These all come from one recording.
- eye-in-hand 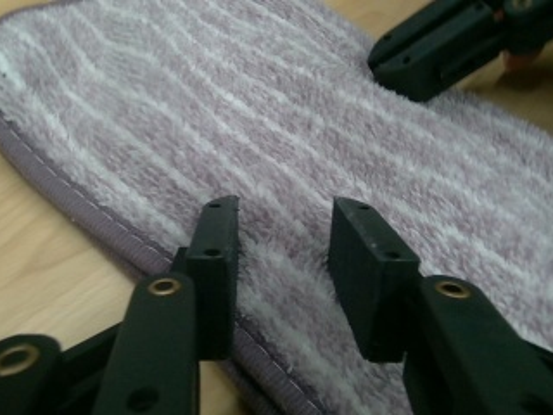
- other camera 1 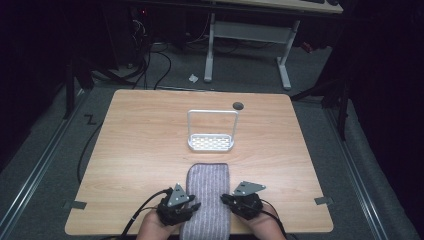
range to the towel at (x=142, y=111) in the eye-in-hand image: 12.4 cm
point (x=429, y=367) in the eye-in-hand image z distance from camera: 6.4 cm
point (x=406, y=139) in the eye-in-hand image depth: 14.8 cm
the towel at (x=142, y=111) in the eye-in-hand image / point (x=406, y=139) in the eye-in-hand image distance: 9.8 cm
